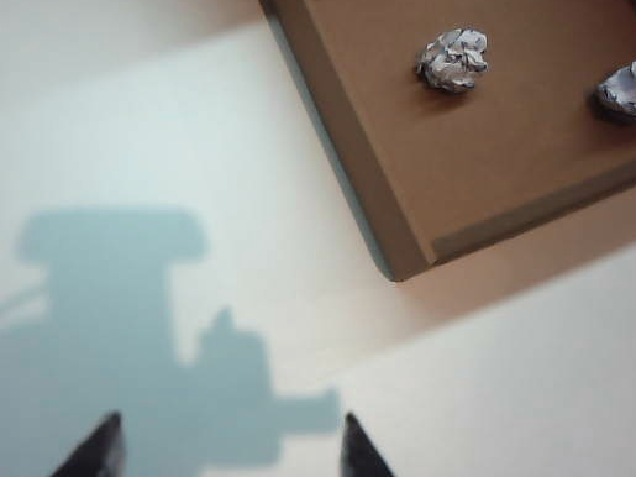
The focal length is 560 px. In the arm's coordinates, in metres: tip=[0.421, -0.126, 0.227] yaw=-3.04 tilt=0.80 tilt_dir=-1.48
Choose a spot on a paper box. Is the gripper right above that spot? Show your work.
Paper box: at (376, 161)
Spot straight below the gripper: (258, 400)
Error right in the image ≈ 0.049 m
Error up in the image ≈ 0.102 m
Image right, in the arm's axes = (cos(yaw), sin(yaw)) = (cos(-3.04), sin(-3.04)) = (-0.995, -0.101)
Image up, in the arm's axes = (-sin(yaw), cos(yaw)) = (0.101, -0.995)
Move = error right · image right + error up · image up = 0.049 · (-0.995, -0.101) + 0.102 · (0.101, -0.995) = (-0.038, -0.106) m
Target = tip + move = (0.421, -0.126) + (-0.038, -0.106) = (0.383, -0.232) m
Distance to move = √((-0.038)² + (-0.106)²) = 0.113 m
Lined up (within 0.02 m)? 0.113 ≥ 0.02, so no
